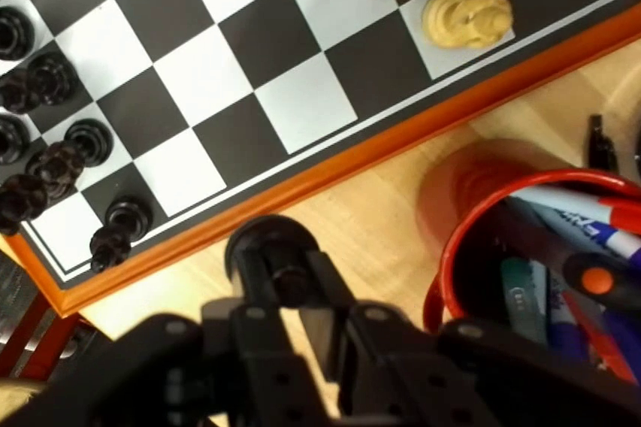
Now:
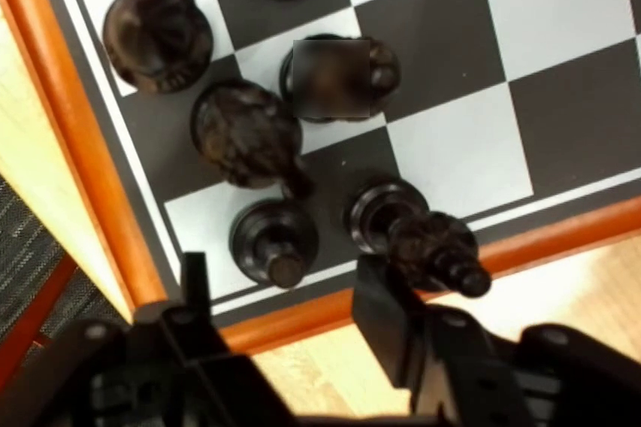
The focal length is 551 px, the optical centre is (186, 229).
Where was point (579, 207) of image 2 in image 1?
[253, 190]
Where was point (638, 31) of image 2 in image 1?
[252, 88]
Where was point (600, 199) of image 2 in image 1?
[264, 184]
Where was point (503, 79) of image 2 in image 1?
[187, 126]
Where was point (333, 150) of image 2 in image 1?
[109, 179]
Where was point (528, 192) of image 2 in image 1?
[223, 185]
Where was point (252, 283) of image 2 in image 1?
[88, 257]
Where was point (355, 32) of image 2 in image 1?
[100, 114]
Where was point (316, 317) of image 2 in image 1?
[134, 270]
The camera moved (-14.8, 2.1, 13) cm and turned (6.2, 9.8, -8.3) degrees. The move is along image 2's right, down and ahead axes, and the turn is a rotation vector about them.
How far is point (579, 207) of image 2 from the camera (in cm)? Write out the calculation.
In image 1: (253, 190)
Lens distortion: small
Without the rotation = (253, 190) rotated by (-6.2, -9.8, 8.3) degrees = (159, 253)
Disparity in x = 159 - 579 = -420 px
Pixels from centre = 159 - 186 = -27 px
Depth = (focal length × move right - pixels from centre × move ahead) / disparity = (551 × (-14.8) - (-27) × 13) / (-420) = (-8154.8 - (-351)) / (-420) = -7803.8 / (-420) = 18.6 cm
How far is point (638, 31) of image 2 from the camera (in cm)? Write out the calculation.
In image 1: (252, 88)
Lens distortion: small
Without the rotation = (252, 88) rotated by (-6.2, -9.8, 8.3) degrees = (172, 155)
Disparity in x = 172 - 638 = -466 px
Pixels from centre = 172 - 186 = -14 px
Depth = (focal length × move right - pixels from centre × move ahead) / disparity = (551 × (-14.8) - (-14) × 13) / (-466) = (-8154.8 - (-182)) / (-466) = -7972.8 / (-466) = 17.1 cm
